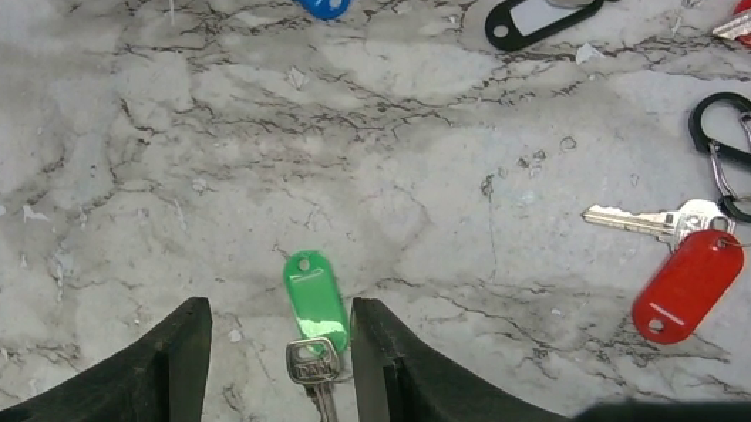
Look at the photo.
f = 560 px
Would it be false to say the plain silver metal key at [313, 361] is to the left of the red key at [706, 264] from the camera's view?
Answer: no
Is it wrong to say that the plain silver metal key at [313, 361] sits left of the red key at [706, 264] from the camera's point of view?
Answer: no
